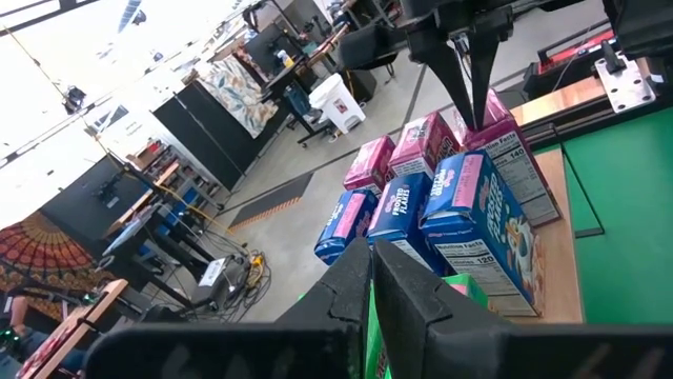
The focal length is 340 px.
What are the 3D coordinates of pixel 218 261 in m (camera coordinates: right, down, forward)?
(-1.169, 0.664, 3.274)

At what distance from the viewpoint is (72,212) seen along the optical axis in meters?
2.580

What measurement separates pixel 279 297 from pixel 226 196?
3.351m

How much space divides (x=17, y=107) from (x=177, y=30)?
2.244m

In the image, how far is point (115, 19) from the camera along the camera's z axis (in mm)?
4425

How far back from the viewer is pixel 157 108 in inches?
187.59

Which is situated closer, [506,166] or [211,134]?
[506,166]

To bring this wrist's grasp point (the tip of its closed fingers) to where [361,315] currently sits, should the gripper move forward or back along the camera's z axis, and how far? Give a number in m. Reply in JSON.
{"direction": "back", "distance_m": 0.048}

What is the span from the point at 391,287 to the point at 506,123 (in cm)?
24.0

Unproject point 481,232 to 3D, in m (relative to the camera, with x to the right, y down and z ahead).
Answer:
(0.093, 0.026, 0.222)

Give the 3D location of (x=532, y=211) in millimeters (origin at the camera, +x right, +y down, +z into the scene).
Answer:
(177, 17, 311)

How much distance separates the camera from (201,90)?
17.144 ft

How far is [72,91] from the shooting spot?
13.832 ft

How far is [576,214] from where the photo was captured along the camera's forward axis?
0.472m

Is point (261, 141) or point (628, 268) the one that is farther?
point (261, 141)

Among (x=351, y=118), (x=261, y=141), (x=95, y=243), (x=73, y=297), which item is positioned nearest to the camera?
(x=73, y=297)

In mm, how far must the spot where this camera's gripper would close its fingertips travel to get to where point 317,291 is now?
42

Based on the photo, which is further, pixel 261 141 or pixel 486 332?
pixel 261 141

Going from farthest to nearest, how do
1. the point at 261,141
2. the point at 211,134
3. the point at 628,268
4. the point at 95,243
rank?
the point at 261,141 > the point at 211,134 > the point at 95,243 > the point at 628,268

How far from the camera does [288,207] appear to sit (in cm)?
353.6

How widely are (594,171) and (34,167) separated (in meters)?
5.295

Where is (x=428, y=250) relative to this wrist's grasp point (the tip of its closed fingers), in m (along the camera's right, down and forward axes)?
(0.059, 0.025, 0.154)

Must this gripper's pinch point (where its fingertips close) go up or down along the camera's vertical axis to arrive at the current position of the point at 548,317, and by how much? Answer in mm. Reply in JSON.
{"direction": "down", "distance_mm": 77}

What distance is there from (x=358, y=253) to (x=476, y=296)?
0.124m

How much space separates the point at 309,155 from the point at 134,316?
8.551ft

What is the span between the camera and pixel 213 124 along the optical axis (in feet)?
17.419

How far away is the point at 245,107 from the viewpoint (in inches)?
223.14
